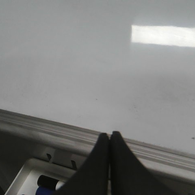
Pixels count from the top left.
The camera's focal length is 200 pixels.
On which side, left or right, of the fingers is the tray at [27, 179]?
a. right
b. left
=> b
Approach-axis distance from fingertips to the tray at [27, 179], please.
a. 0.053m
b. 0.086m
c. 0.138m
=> c
